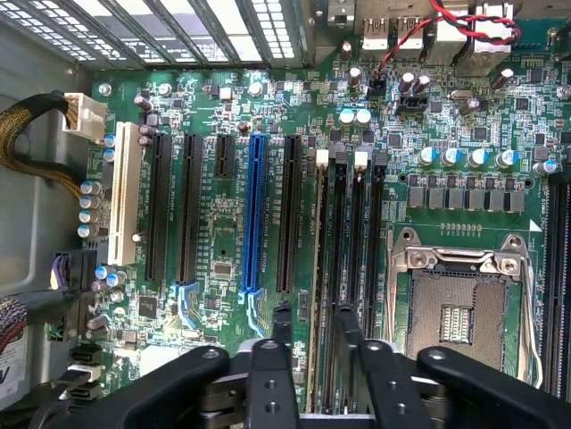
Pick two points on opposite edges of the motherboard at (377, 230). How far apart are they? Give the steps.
Real size ≈ 27.3 cm
Opposite edges: (86, 247), (548, 221)
Apparent size = √((548 - 86)² + (247 - 221)²) = 463 px
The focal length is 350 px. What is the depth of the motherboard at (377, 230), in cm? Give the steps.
Depth = focal length · real size / apparent size = 350 · 27.3 / 463 = 20.6 cm
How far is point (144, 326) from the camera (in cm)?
22.0
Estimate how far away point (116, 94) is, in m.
0.225
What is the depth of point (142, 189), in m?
0.221
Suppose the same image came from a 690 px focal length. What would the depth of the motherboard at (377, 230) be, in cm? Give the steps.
Depth = focal length · real size / apparent size = 690 · 27.3 / 463 = 40.7 cm
